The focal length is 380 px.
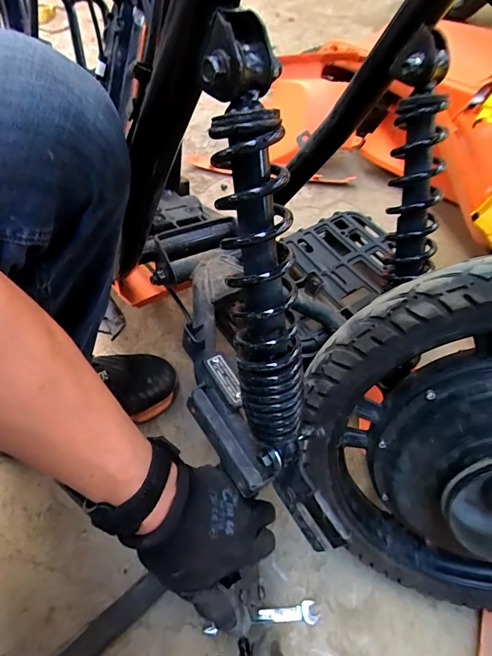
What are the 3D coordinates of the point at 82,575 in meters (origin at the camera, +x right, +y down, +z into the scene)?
(-0.193, 0.292, 0.454)

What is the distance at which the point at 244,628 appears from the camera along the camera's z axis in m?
0.304

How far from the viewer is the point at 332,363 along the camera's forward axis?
33.2 centimetres

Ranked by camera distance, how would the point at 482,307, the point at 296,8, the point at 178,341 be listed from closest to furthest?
the point at 482,307 < the point at 178,341 < the point at 296,8

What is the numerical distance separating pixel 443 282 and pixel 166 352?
1.428 feet

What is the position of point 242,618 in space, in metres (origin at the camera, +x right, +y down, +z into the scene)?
(-0.003, 0.232, 0.308)

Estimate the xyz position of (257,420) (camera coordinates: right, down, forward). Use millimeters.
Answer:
(8, 69, 286)

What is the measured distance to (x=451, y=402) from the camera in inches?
12.49

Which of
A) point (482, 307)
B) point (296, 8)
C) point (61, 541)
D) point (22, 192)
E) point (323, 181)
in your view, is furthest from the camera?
point (296, 8)

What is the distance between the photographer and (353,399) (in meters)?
0.348

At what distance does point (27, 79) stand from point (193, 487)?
11.64 inches

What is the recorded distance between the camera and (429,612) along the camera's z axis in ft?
1.456

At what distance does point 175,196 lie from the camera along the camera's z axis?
518 millimetres

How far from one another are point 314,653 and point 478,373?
355 millimetres

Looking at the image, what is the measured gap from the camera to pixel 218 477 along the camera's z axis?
1.141ft

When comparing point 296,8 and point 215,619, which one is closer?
point 215,619

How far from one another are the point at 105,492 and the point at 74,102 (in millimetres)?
234

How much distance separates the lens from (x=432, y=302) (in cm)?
28.9

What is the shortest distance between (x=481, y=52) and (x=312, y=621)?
42.65 inches

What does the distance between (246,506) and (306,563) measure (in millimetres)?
197

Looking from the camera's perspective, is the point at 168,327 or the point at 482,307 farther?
the point at 168,327

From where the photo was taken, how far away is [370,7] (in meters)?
1.288

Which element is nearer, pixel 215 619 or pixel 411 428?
pixel 215 619
